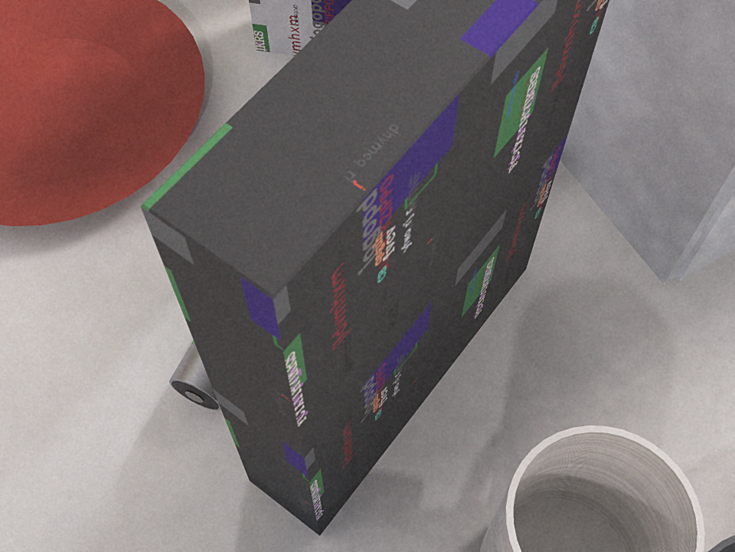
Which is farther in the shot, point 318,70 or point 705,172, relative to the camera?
point 705,172

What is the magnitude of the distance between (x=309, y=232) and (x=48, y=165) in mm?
401

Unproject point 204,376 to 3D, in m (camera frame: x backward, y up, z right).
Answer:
(-0.511, -0.054, -0.088)

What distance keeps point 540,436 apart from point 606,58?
21.3 cm

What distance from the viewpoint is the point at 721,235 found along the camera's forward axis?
1.779ft

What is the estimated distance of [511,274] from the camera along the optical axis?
0.543 metres

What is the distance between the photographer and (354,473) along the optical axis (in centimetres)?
48.5

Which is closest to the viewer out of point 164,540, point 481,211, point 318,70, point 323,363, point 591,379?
point 318,70

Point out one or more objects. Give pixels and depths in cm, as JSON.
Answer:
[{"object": "box", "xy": [367, 224], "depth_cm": 28.5}]

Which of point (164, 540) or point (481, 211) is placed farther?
point (164, 540)

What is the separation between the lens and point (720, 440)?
1.731ft

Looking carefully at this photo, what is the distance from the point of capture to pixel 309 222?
0.265m

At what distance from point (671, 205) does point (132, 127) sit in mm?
346

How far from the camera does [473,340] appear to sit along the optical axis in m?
0.557

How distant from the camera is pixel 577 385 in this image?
1.783 ft

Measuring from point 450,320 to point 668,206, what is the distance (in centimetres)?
15.4

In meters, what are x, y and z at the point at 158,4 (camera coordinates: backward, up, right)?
(-0.657, 0.189, -0.146)

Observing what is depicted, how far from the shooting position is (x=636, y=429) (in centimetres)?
53.1
